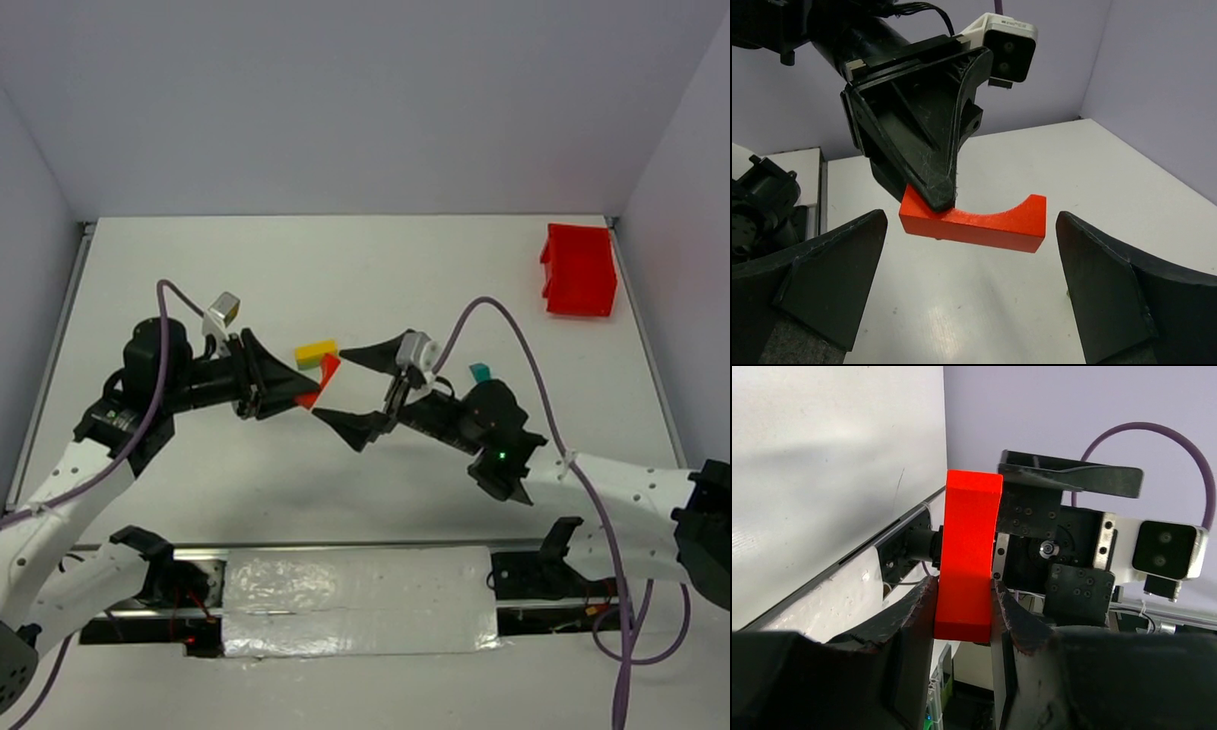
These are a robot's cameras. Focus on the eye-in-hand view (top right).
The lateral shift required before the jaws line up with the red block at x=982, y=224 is 6 mm right.
